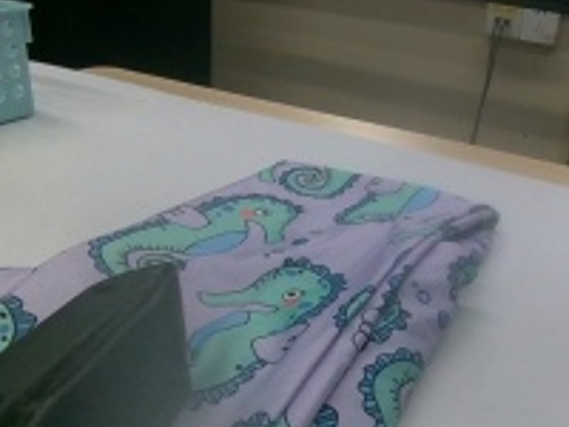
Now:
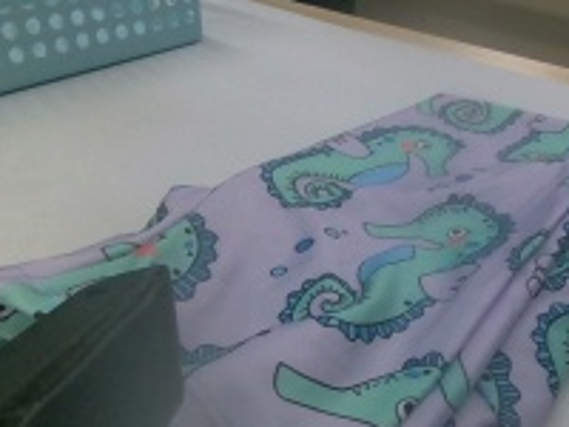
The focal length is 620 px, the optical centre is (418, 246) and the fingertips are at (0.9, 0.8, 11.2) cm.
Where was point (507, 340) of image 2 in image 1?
[334, 393]
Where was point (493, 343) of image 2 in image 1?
[319, 397]
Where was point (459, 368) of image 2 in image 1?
[285, 425]
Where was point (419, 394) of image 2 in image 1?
out of view
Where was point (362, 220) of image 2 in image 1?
[197, 290]
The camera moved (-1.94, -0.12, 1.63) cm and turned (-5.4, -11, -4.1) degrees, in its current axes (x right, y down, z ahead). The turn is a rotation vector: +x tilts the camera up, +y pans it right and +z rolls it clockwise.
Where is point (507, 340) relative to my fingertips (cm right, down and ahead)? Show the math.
In image 1: (334, 393)
Lens distortion: small
Without the rotation = (334, 393) rotated by (5.4, 11, 4.1) degrees = (446, 329)
Shift in x = 446 - 507 = -61 px
Pixels from centre = 446 - 418 = 28 px
Depth = (focal length * move right - pixels from centre * move ahead) / shift = (620 * (-1.94) - 28 * 1.63) / (-61) = (-1202.8 - 45.64) / (-61) = -1248.44 / (-61) = 20.5 cm
Right of the camera = (x - centre x) * depth / focal length = (507 - 418) * 20.5 / 620 = 2.9 cm
Down from the camera = (y - centre y) * depth / focal length = (340 - 246) * 20.5 / 620 = 3.1 cm
From the fingertips = (right, down, depth) - fingertips = (2.9, 3.1, 20.5) - (0.9, 0.8, 11.2) = (2.0, 2.3, 9.3) cm
Would the fingertips close on that exact spot? no
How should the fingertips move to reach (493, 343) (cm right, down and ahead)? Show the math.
In image 1: (319, 397)
Lens distortion: small
Without the rotation = (319, 397) rotated by (5.4, 11, 4.1) degrees = (431, 332)
Shift in x = 431 - 493 = -62 px
Pixels from centre = 431 - 418 = 13 px
Depth = (focal length * move right - pixels from centre * move ahead) / shift = (620 * (-1.94) - 13 * 1.63) / (-62) = (-1202.8 - 21.19) / (-62) = -1223.99 / (-62) = 19.7 cm
Right of the camera = (x - centre x) * depth / focal length = (493 - 418) * 19.7 / 620 = 2.4 cm
Down from the camera = (y - centre y) * depth / focal length = (343 - 246) * 19.7 / 620 = 3.1 cm
From the fingertips = (right, down, depth) - fingertips = (2.4, 3.1, 19.7) - (0.9, 0.8, 11.2) = (1.5, 2.3, 8.5) cm
Would the fingertips close on that exact spot? no
